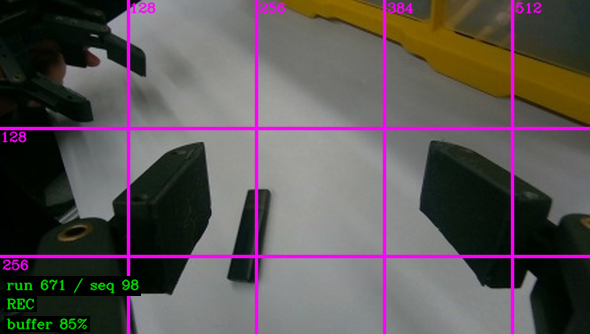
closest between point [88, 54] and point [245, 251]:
point [245, 251]
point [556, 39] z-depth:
169 mm
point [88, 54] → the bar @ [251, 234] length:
248 mm
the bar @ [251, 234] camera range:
189 mm
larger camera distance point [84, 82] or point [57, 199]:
point [57, 199]
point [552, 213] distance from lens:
154 mm
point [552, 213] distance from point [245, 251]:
168 mm
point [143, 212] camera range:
68 mm
